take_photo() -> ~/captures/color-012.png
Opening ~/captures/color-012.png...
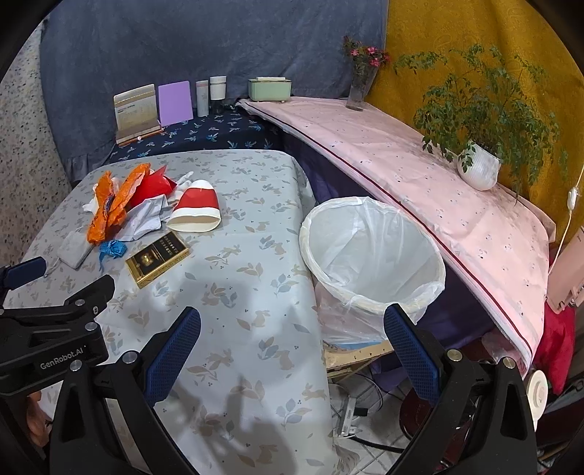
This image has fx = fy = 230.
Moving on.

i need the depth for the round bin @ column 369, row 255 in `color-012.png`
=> 49.2 centimetres
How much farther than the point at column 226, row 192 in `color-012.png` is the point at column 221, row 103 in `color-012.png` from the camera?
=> 53.5 centimetres
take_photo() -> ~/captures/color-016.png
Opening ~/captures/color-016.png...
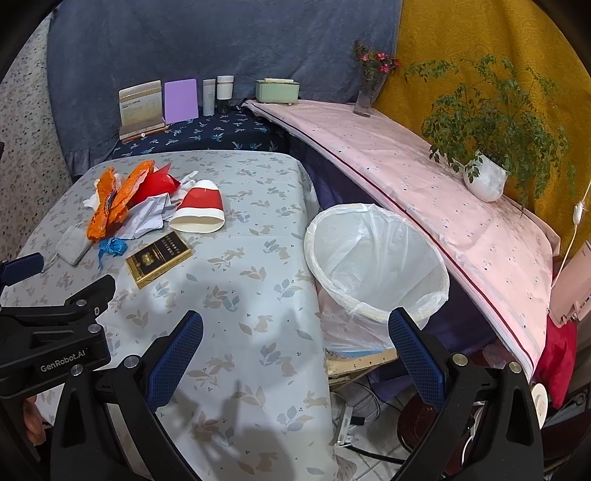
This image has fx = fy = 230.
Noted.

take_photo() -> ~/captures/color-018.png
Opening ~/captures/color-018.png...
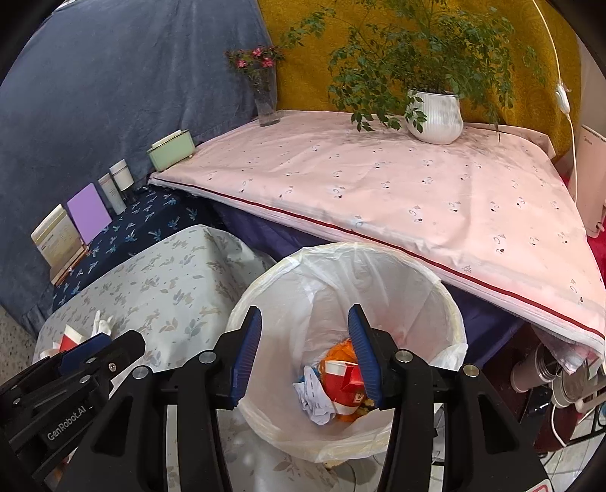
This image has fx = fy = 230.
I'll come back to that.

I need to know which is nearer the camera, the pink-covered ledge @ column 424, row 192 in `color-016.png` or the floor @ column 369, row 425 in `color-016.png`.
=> the pink-covered ledge
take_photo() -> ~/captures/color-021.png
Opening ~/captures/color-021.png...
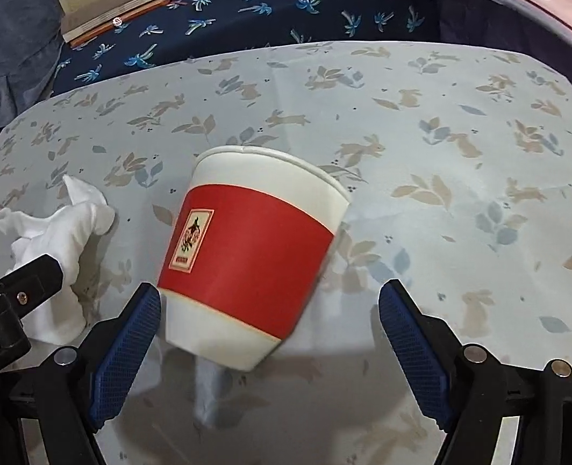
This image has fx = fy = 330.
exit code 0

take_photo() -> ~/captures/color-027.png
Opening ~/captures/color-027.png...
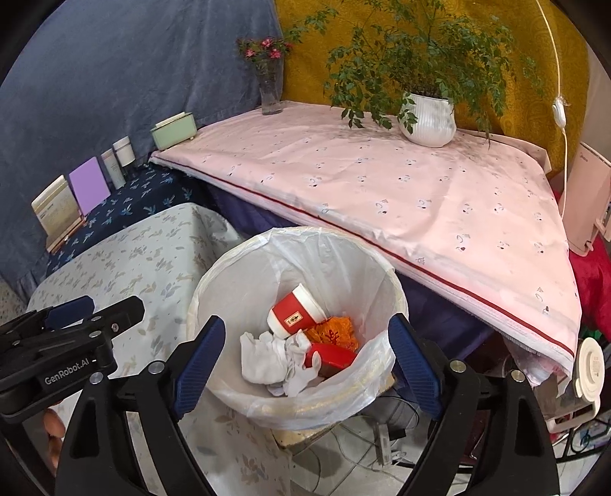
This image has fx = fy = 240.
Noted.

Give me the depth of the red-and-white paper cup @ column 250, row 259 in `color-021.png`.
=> 12.2 centimetres
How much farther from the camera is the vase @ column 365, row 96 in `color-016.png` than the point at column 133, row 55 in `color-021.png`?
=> 59.0 centimetres
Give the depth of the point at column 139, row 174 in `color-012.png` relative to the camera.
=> 31.4 centimetres
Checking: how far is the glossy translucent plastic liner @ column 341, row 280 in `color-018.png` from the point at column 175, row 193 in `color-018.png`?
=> 71.2 centimetres
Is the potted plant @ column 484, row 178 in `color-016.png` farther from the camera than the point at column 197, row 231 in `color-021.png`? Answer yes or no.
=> yes
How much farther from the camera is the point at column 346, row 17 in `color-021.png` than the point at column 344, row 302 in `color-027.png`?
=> 7.0 centimetres
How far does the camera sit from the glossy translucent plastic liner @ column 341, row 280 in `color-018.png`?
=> 33.4 centimetres
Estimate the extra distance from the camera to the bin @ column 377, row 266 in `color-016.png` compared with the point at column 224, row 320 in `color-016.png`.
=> 24.7 centimetres
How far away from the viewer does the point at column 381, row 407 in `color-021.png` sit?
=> 12.1 centimetres
